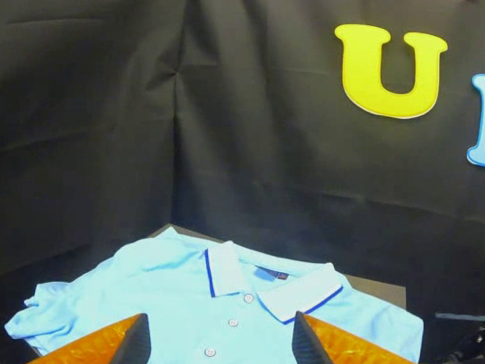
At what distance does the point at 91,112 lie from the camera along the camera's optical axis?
68.8cm

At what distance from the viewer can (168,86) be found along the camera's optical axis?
0.850m

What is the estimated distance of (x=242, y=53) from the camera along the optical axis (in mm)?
812

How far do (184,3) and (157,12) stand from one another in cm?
11.7

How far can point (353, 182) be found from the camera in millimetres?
801

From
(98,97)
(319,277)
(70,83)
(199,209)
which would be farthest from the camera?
(199,209)

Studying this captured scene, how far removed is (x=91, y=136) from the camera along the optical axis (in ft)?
2.313

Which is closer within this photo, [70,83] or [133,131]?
[70,83]

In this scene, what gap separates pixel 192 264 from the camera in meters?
0.352

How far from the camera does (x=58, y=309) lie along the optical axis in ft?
0.777

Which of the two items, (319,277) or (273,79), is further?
(273,79)

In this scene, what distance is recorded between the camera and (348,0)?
0.681 m

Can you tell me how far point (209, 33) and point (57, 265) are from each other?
0.922m

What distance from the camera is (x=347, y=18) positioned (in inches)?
27.60

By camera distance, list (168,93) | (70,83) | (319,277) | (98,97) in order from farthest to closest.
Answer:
(168,93)
(98,97)
(70,83)
(319,277)

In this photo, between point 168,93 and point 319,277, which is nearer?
point 319,277

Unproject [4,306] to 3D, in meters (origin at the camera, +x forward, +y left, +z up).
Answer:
(0.567, 0.691, -0.393)

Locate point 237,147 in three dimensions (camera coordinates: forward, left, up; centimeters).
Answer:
(89.4, 1.3, 12.2)

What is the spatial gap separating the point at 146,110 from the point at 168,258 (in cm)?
61.1

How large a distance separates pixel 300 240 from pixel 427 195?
422 mm

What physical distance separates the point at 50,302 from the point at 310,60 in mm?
858

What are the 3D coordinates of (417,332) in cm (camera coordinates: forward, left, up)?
(23.4, -19.0, -17.8)

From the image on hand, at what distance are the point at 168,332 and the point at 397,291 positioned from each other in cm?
28.6
